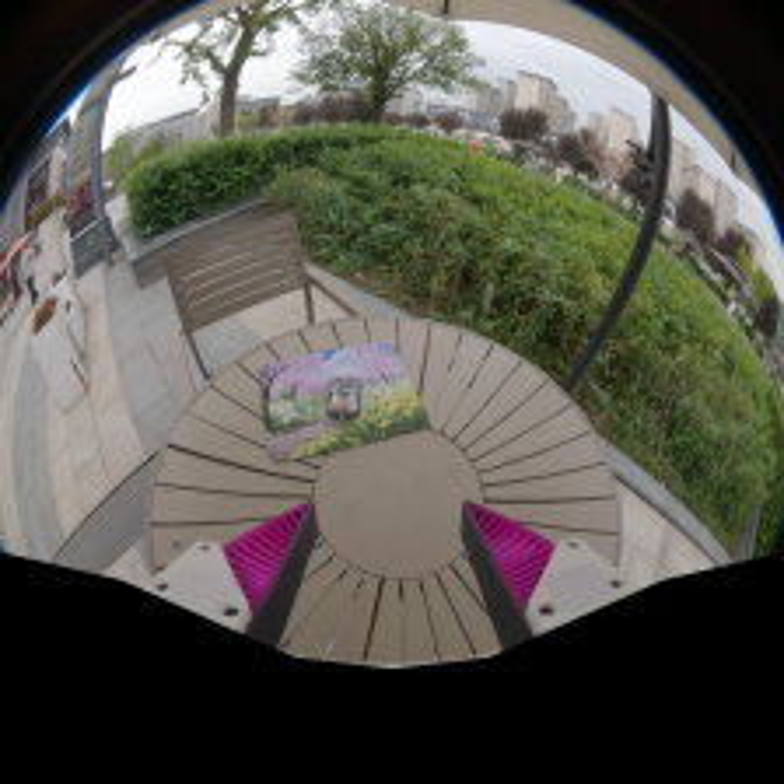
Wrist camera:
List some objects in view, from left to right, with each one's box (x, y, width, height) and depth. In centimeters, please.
- brown slatted chair: [164, 210, 193, 168], 84.5 cm
- colorful floral puzzle: [259, 343, 171, 119], 49.4 cm

